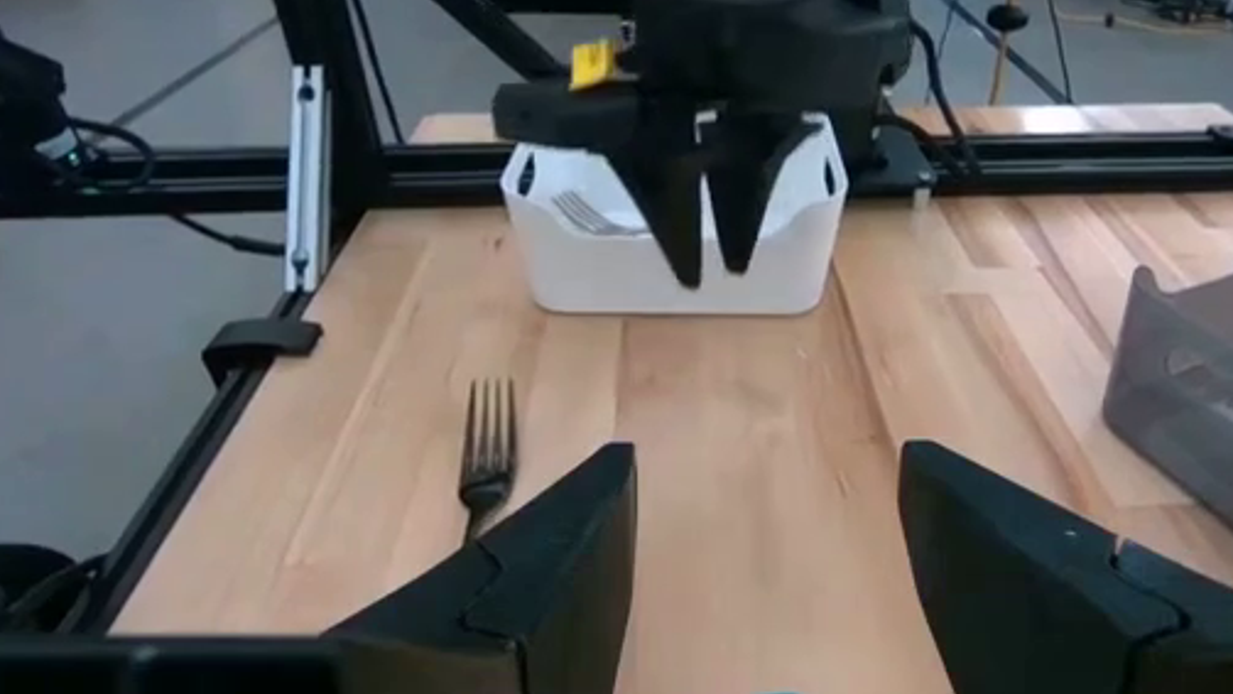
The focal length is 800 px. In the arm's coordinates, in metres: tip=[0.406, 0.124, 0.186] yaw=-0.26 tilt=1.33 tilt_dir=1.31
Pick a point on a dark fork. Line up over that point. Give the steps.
Dark fork: pixel (491, 405)
Where the gripper would land: below the picture
Gap right in the picture ≈ -0.124 m
Gap up in the picture ≈ 0.239 m
Picture right, in the arm's axes = (cos(yaw), sin(yaw)) = (cos(-0.26), sin(-0.26)) = (0.966, -0.257)
Picture up, in the arm's axes = (-sin(yaw), cos(yaw)) = (0.257, 0.966)
Move = gap right × picture right + gap up × picture up = -0.124 × (0.966, -0.257) + 0.239 × (0.257, 0.966) = (-0.058, 0.263) m
Target = tip + move = (0.406, 0.124) + (-0.058, 0.263) = (0.348, 0.387) m
Length of the move = √((-0.058)² + 0.263²) = 0.269 m
Lined up before moving (within 0.02 m)? 0.269 ≥ 0.02, so no
